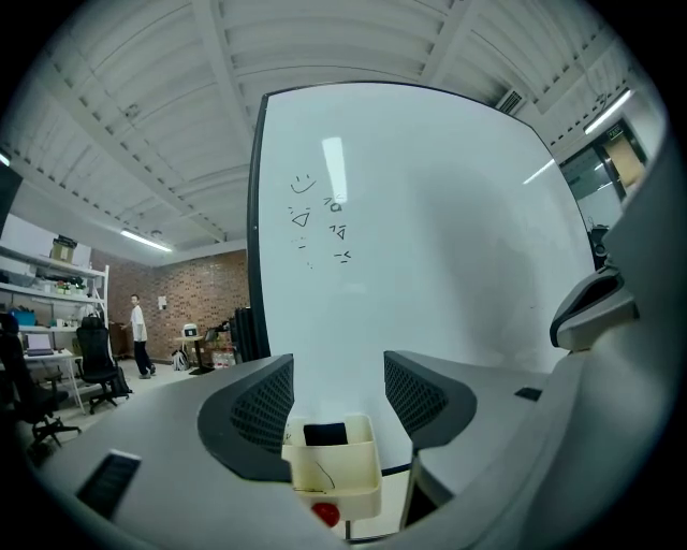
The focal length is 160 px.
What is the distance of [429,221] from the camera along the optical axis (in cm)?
22.0

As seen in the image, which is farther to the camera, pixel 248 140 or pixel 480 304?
pixel 248 140

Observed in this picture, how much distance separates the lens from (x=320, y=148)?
0.242m

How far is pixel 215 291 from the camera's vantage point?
8.857 feet

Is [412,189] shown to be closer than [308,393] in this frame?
No

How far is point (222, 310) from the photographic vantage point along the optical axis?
261.9 centimetres

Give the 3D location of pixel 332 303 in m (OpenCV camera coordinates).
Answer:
(-0.013, 0.039, 0.204)

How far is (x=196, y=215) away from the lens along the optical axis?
2.132 metres

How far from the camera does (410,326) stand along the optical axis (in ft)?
0.654

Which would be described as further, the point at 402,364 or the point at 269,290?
the point at 269,290

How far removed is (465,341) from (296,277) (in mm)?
259

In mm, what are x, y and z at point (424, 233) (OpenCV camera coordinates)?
(120, -58, 218)

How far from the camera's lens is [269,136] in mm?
251

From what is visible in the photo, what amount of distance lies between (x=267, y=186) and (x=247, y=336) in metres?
0.229

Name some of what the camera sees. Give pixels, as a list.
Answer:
- whiteboard box (333, 485)
- eraser (325, 434)

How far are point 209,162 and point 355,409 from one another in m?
2.495

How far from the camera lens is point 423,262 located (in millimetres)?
211

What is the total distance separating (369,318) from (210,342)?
10.733 ft
